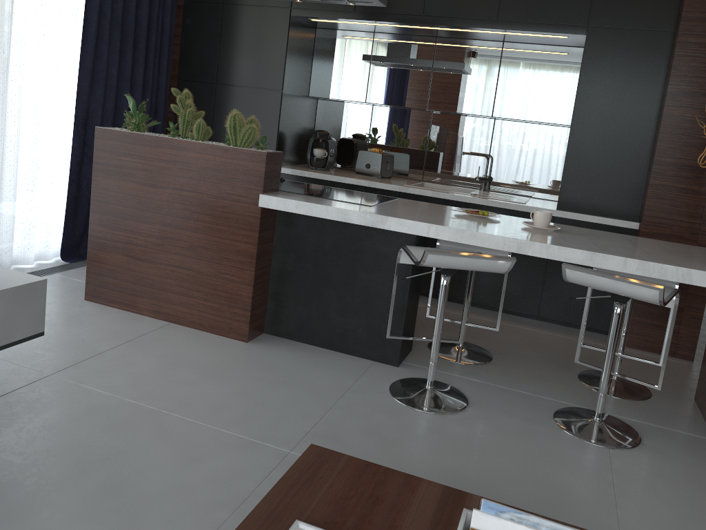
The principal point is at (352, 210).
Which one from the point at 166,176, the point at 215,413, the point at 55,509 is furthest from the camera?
the point at 166,176

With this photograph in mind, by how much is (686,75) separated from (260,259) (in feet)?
8.65

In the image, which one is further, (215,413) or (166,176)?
(166,176)

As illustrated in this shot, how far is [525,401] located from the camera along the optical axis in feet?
9.09

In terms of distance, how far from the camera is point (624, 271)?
2410mm

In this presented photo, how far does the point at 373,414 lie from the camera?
2469mm

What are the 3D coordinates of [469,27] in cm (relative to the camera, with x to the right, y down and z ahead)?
(77, -121, 403)

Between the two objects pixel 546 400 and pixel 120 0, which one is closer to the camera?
pixel 546 400

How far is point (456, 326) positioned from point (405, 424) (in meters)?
1.41

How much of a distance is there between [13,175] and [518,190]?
3463 millimetres

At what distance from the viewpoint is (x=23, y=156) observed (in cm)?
376

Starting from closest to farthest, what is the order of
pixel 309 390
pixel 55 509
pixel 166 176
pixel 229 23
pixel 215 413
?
pixel 55 509 → pixel 215 413 → pixel 309 390 → pixel 166 176 → pixel 229 23

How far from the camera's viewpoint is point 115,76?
4.24 meters

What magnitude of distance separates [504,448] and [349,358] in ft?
3.07

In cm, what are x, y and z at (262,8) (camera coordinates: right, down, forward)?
(-67, -150, 452)

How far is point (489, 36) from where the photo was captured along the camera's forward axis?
14.1 ft

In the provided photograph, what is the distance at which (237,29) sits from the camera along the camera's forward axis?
4609mm

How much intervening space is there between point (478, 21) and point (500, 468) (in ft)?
9.36

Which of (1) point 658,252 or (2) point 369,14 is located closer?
(1) point 658,252

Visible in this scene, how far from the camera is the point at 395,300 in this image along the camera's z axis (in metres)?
2.96

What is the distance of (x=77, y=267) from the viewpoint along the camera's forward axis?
399cm

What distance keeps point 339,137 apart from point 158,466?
3.53 m

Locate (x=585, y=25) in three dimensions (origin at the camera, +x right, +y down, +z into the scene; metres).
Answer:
(1.45, -1.15, 3.80)
